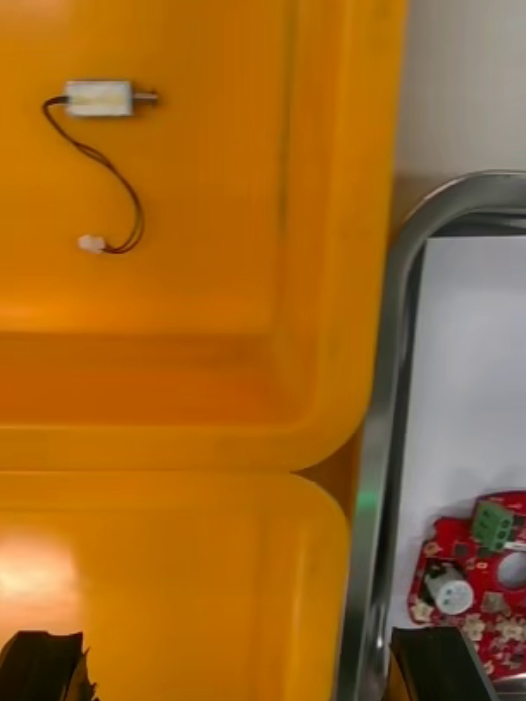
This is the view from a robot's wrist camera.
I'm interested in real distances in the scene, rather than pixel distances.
The estimated distance from the spot at pixel (x=309, y=156) to the spot at pixel (x=249, y=605) is twenty centimetres.
When the spot at pixel (x=518, y=643) and the spot at pixel (x=468, y=119) are compared by camera distance, the farther is the spot at pixel (x=518, y=643).
The distance from the camera to the spot at pixel (x=249, y=605) is thirty-one centimetres.
The vector from the spot at pixel (x=518, y=643) to the spot at pixel (x=304, y=320) has a length of twenty centimetres.
Of the pair the spot at pixel (x=168, y=629) and the spot at pixel (x=304, y=320), the one farther out is the spot at pixel (x=168, y=629).
